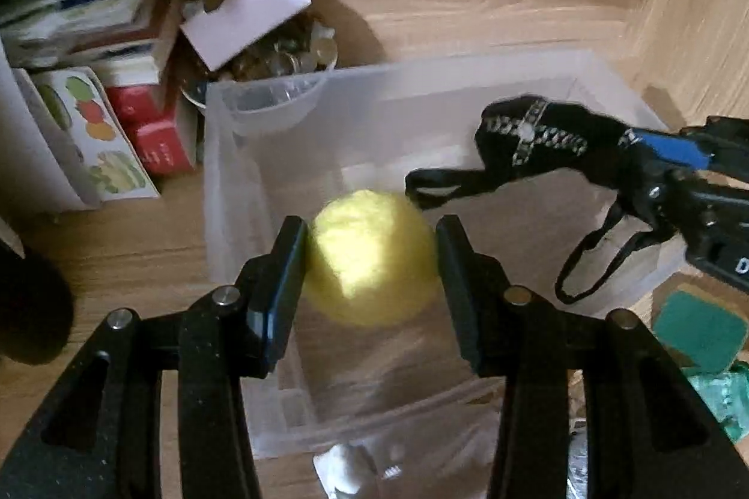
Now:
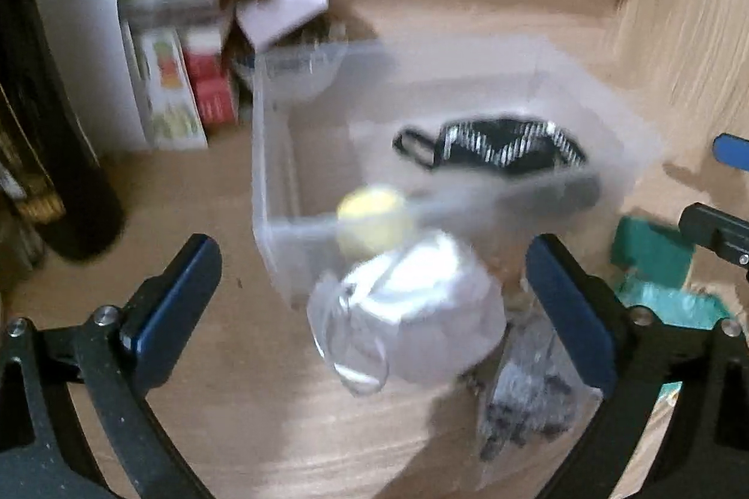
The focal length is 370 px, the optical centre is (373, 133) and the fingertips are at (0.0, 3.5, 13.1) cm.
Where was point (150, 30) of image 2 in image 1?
[57, 64]
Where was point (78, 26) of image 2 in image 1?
out of view
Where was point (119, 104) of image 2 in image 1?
[36, 159]
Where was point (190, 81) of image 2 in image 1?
[123, 126]
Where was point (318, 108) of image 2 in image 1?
[299, 144]
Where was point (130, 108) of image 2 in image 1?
[51, 164]
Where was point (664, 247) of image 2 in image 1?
[719, 328]
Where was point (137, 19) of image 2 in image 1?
[35, 53]
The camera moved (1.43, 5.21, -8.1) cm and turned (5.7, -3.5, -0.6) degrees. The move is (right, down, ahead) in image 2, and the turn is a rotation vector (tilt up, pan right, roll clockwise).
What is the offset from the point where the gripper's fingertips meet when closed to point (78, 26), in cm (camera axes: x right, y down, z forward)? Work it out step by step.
Same point in image 1: out of view, so can't triangulate
Estimated depth: about 18.3 cm
Right of the camera: about -20.0 cm
Down from the camera: about -7.2 cm
Offset = (right, down, depth) - fingertips = (-20.0, -7.2, 18.3) - (0.0, 3.5, 13.1) = (-20.0, -10.7, 5.2) cm
Between the fingers? no
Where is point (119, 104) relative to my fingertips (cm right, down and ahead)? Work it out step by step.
Same point in image 1: (36, 159)
Lens distortion: too large to triangulate
Estimated depth: about 23.1 cm
Right of the camera: about -19.1 cm
Down from the camera: about -2.2 cm
Offset = (right, down, depth) - fingertips = (-19.1, -2.2, 23.1) - (0.0, 3.5, 13.1) = (-19.1, -5.7, 10.0) cm
Between the fingers? no
